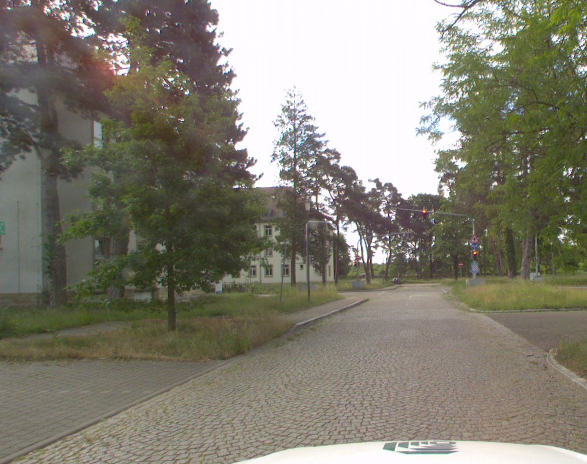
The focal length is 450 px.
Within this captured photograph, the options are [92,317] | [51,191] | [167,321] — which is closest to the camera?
[167,321]

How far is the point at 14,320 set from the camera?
51.9 feet

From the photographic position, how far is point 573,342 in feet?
23.9

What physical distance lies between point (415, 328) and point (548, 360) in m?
5.43

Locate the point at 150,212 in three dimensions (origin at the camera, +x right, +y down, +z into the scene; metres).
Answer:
(-3.52, -0.44, 13.40)

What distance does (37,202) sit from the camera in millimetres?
26539

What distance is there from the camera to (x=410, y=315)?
16212 millimetres

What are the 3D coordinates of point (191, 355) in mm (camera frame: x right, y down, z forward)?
(-2013, 2601, 10205)

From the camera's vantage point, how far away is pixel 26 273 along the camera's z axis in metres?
26.3

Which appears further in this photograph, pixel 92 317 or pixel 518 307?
pixel 92 317

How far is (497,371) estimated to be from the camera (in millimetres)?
6385

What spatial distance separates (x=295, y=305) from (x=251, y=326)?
9155 mm

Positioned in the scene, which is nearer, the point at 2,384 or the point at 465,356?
the point at 465,356

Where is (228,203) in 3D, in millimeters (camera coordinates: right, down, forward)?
(-1566, -733, 13260)

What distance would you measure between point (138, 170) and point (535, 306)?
14728 millimetres

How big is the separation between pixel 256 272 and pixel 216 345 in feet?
240

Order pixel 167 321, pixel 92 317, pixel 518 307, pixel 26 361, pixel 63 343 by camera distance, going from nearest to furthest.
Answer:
pixel 26 361
pixel 63 343
pixel 167 321
pixel 518 307
pixel 92 317

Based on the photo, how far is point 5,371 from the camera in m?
9.66

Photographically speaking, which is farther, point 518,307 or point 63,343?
point 518,307

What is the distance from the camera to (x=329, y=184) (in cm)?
6343

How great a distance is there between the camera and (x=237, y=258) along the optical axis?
13894mm

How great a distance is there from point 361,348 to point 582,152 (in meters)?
5.74

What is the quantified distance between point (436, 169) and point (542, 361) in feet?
15.9
